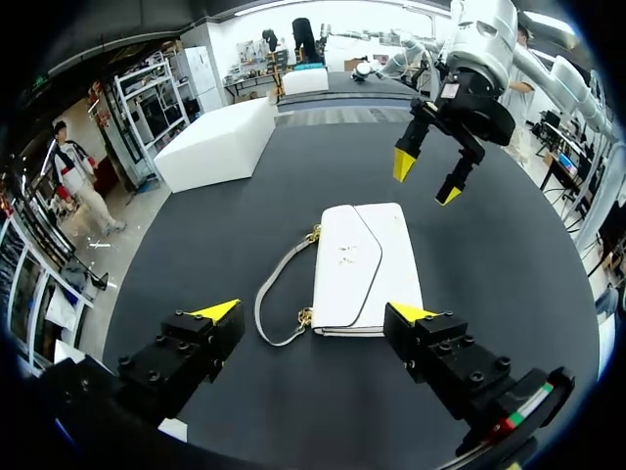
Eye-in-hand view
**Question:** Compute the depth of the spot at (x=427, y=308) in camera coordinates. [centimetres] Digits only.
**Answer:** 26.5

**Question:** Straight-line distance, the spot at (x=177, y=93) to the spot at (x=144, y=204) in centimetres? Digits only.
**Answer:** 238.5

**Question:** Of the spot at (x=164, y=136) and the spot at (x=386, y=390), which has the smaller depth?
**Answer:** spot at (x=386, y=390)

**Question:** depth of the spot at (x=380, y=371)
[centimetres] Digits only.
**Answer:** 22.0

